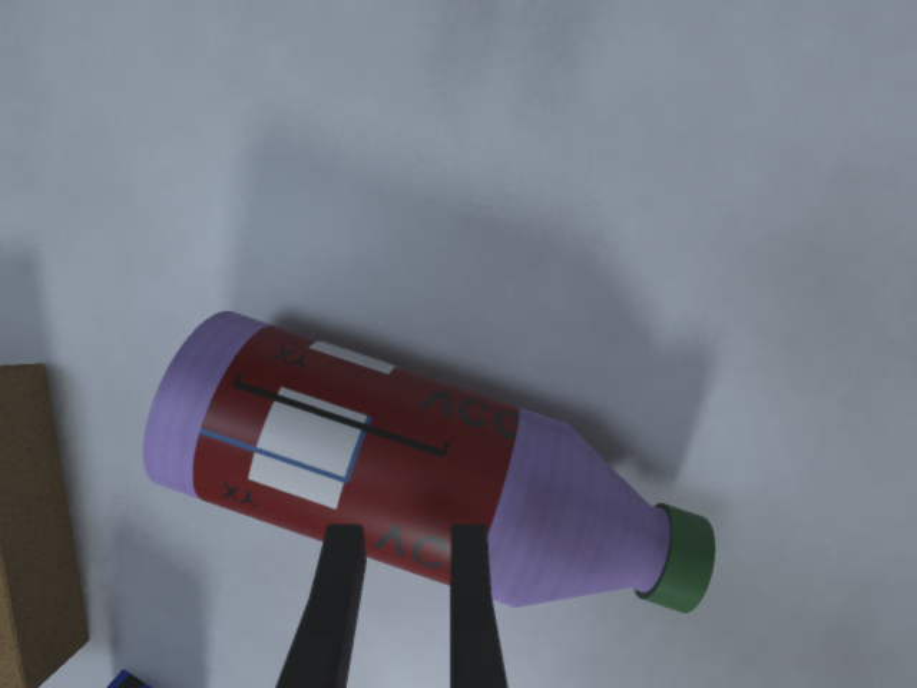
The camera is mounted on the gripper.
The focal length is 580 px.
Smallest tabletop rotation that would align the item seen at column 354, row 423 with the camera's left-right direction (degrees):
18
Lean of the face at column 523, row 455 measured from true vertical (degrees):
41
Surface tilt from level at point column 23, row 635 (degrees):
88
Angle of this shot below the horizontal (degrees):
80
